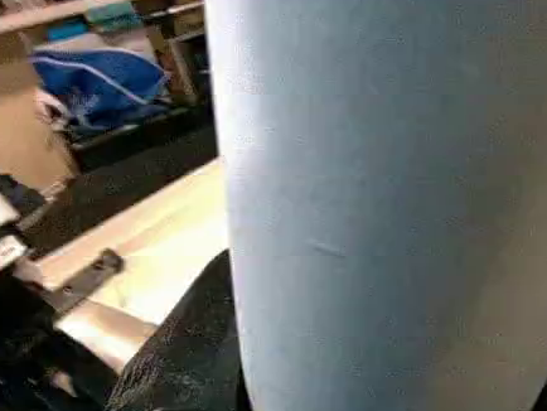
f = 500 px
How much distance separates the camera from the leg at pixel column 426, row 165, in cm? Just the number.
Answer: 4.4
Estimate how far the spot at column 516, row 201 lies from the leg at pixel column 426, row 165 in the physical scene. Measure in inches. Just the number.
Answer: 0.4
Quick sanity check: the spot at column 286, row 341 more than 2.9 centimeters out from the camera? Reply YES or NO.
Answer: YES
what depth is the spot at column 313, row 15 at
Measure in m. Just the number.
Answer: 0.041
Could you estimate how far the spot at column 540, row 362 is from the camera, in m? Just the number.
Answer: 0.058
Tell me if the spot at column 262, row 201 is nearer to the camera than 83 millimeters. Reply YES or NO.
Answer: YES
